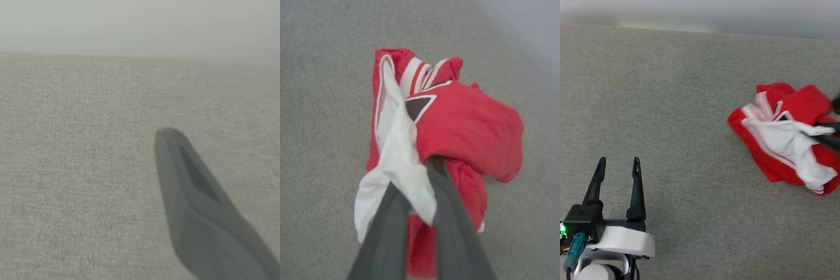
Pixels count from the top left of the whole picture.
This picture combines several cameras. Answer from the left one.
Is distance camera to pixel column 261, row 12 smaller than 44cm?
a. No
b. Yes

a

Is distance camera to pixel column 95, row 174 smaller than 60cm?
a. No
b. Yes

b

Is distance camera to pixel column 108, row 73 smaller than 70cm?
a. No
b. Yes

b

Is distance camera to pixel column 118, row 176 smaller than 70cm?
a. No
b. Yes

b

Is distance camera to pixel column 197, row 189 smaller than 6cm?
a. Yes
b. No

b

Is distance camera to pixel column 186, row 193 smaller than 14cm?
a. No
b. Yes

b

